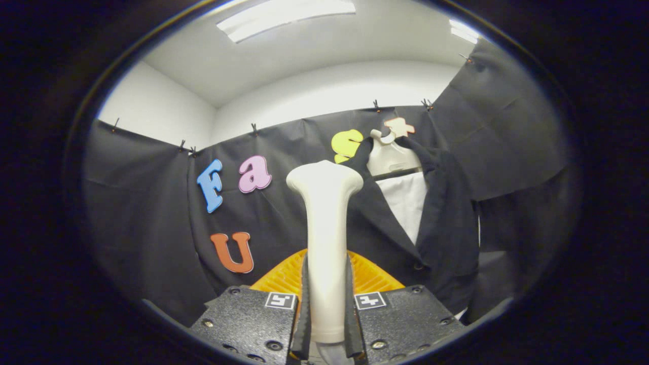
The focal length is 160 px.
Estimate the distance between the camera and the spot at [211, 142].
It's about 1199 mm away.
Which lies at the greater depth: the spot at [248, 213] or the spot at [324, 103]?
The spot at [324, 103].
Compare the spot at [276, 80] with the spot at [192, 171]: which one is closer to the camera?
I'd say the spot at [192, 171].
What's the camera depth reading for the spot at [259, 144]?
Roughly 876 mm.
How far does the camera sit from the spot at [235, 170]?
That's 835 mm.
